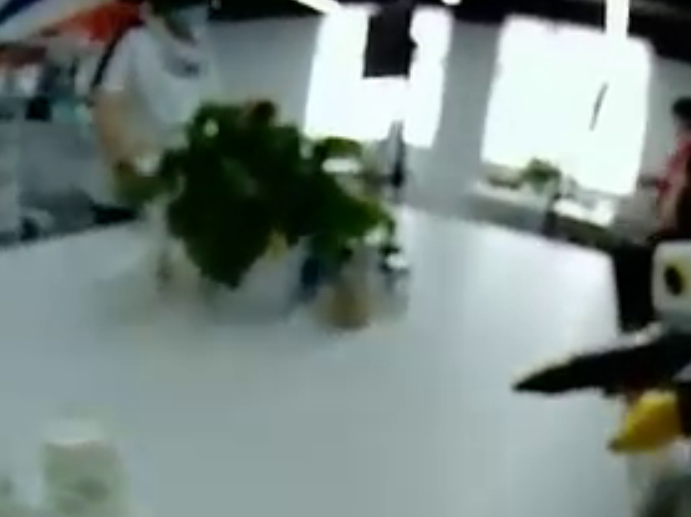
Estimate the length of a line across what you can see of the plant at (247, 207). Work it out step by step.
Physical size ≈ 25.5 cm
Edges: (192, 257), (323, 140)
Size in pixels = sqrt((323 - 192)^2 + (257 - 140)^2) = 176 px
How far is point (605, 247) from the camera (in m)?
2.823
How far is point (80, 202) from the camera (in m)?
1.761
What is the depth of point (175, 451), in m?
0.459
